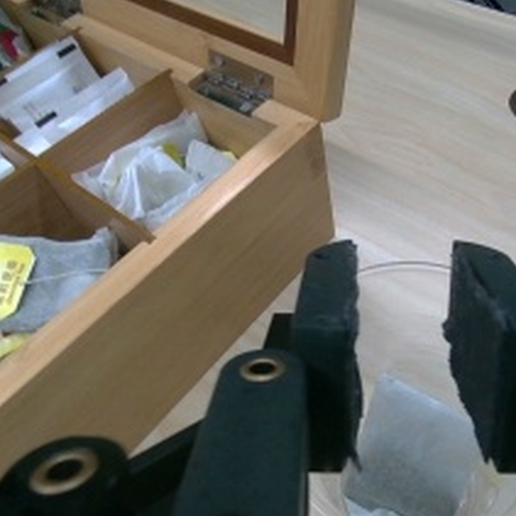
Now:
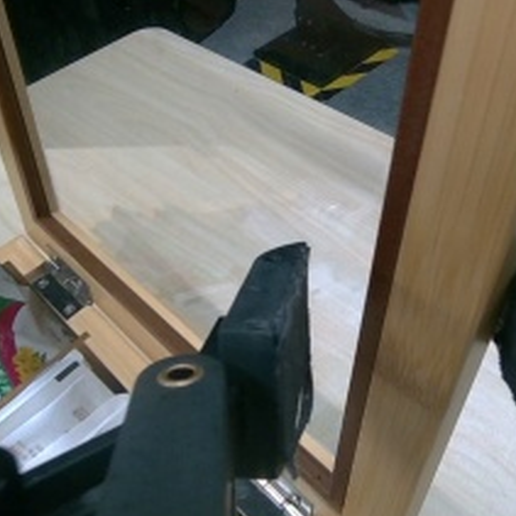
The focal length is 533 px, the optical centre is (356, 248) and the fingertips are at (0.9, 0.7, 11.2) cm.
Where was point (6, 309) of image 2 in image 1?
[5, 32]
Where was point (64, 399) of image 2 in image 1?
[66, 75]
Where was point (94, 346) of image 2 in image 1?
[87, 33]
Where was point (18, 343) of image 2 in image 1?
[19, 52]
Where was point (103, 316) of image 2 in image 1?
[93, 17]
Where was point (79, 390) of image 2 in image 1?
[77, 71]
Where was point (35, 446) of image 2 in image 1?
[44, 109]
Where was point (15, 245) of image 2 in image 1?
out of view
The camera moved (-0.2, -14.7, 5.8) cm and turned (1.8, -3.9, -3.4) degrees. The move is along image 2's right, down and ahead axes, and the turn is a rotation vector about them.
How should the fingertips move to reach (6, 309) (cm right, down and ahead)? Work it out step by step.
Match in image 1: (5, 32)
Lens distortion: small
Corrected for the turn = (5, 32) rotated by (-1.8, 3.9, 3.4) degrees = (71, 41)
Disparity in y = 41 − 309 = -268 px
Pixels from centre = 41 − 248 = -207 px
Depth = (focal length × move down − pixels from centre × move ahead) ÷ disparity = (533 × (-14.7) − (-207) × 5.8) ÷ (-268) = (-7835.1 − (-1200.6)) ÷ (-268) = -6634.5 ÷ (-268) = 24.8 cm
Right of the camera = (x − centre x) × depth ÷ focal length = (6 − 356) × 24.8 ÷ 533 = -16.3 cm
Down from the camera = (y − centre y) × depth ÷ focal length = (309 − 248) × 24.8 ÷ 533 = 2.8 cm
Offset = (right, down, depth) − fingertips = (-16.3, 2.8, 24.8) − (0.9, 0.7, 11.2) = (-17.2, 2.1, 13.6) cm
Between the fingers? no
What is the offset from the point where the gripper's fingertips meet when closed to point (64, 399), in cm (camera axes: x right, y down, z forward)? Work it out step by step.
Match in image 1: (66, 75)
Lens distortion: small
Corrected for the turn = (66, 75) rotated by (-1.8, 3.9, 3.4) degrees = (124, 84)
Disparity in y = 84 − 399 = -315 px
Pixels from centre = 84 − 248 = -164 px
Depth = (focal length × move down − pixels from centre × move ahead) ÷ disparity = (533 × (-14.7) − (-164) × 5.8) ÷ (-315) = (-7835.1 − (-951.2)) ÷ (-315) = -6883.9 ÷ (-315) = 21.9 cm
Right of the camera = (x − centre x) × depth ÷ focal length = (64 − 356) × 21.9 ÷ 533 = -12.0 cm
Down from the camera = (y − centre y) × depth ÷ focal length = (399 − 248) × 21.9 ÷ 533 = 6.2 cm
Offset = (right, down, depth) − fingertips = (-12.0, 6.2, 21.9) − (0.9, 0.7, 11.2) = (-12.9, 5.5, 10.7) cm
Between the fingers? no
